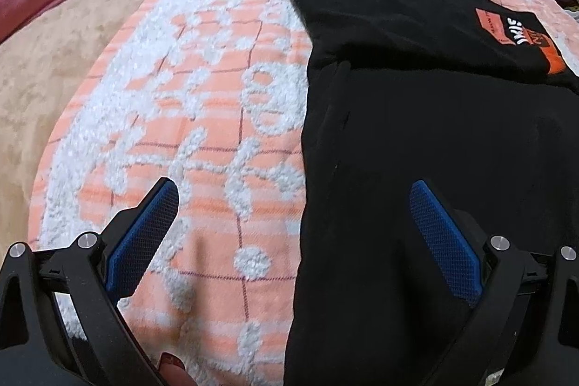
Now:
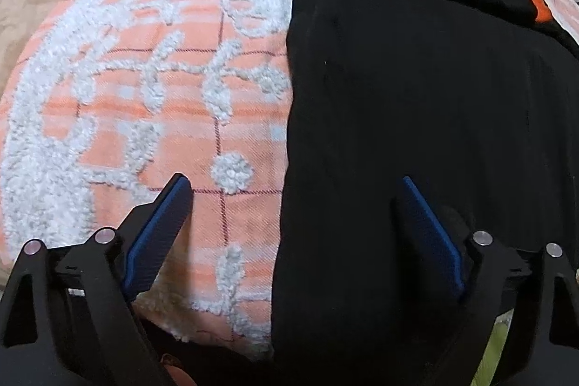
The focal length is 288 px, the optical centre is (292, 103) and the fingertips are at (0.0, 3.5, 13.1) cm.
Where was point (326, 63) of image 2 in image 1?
[337, 165]
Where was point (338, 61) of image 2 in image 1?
[348, 163]
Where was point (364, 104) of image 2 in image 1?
[371, 202]
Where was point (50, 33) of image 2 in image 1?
[79, 115]
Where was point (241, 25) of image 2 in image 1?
[259, 122]
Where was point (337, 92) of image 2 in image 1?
[346, 193]
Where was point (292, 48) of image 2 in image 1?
[307, 147]
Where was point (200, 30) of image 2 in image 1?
[221, 127]
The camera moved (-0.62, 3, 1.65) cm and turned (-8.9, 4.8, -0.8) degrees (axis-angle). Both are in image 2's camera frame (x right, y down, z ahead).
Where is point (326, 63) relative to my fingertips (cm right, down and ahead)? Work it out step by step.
Same point in image 1: (337, 165)
Lens distortion: small
Corrected for the turn = (337, 165) rotated by (8.9, -4.8, 0.8) degrees = (311, 119)
Parallax in y = 119 - 63 = 56 px
Pixels from centre = 119 - 103 = 16 px
Depth = (focal length * move down - pixels from centre * move ahead) / parallax = (288 * 3 - 16 * 1.65) / 56 = (864 - 26.4) / 56 = 837.6 / 56 = 15.0 cm
Right of the camera = (x - centre x) * depth / focal length = (326 - 292) * 15.0 / 288 = 1.8 cm
Down from the camera = (y - centre y) * depth / focal length = (63 - 103) * 15.0 / 288 = -2.1 cm
Offset = (right, down, depth) - fingertips = (1.8, -2.1, 15.0) - (0.0, 3.5, 13.1) = (1.8, -5.6, 1.9) cm
Would the fingertips close on that exact spot? no
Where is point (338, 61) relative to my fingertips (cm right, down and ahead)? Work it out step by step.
Same point in image 1: (348, 163)
Lens distortion: small
Corrected for the turn = (348, 163) rotated by (8.9, -4.8, 0.8) degrees = (322, 118)
Parallax in y = 118 - 61 = 57 px
Pixels from centre = 118 - 103 = 15 px
Depth = (focal length * move down - pixels from centre * move ahead) / parallax = (288 * 3 - 15 * 1.65) / 57 = (864 - 24.75) / 57 = 839.25 / 57 = 14.7 cm
Right of the camera = (x - centre x) * depth / focal length = (338 - 292) * 14.7 / 288 = 2.3 cm
Down from the camera = (y - centre y) * depth / focal length = (61 - 103) * 14.7 / 288 = -2.1 cm
Offset = (right, down, depth) - fingertips = (2.3, -2.1, 14.7) - (0.0, 3.5, 13.1) = (2.3, -5.6, 1.6) cm
Would the fingertips close on that exact spot? no
